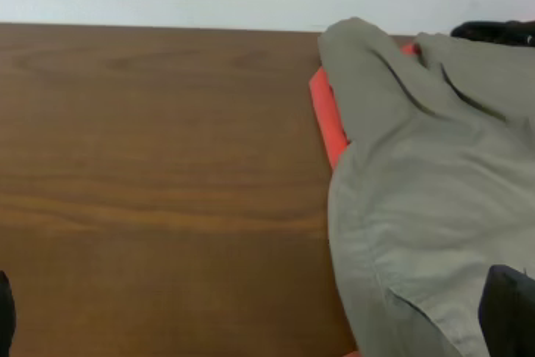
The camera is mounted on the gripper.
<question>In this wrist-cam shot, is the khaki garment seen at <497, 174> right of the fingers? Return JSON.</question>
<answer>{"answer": true}</answer>
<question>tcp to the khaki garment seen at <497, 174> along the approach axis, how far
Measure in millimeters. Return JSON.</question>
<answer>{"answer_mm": 221}</answer>
